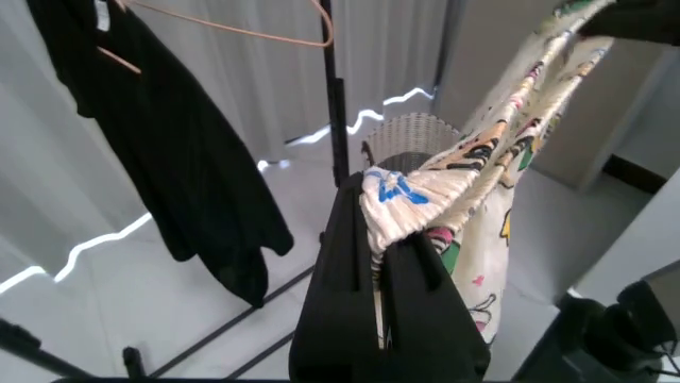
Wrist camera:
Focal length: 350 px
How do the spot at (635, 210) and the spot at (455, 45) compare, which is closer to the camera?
The spot at (635, 210)
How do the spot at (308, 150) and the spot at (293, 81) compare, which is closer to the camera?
The spot at (293, 81)
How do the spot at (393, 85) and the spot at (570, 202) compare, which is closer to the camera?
The spot at (570, 202)
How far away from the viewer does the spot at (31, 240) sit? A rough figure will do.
4 ft
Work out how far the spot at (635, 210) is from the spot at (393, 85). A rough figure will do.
4 ft
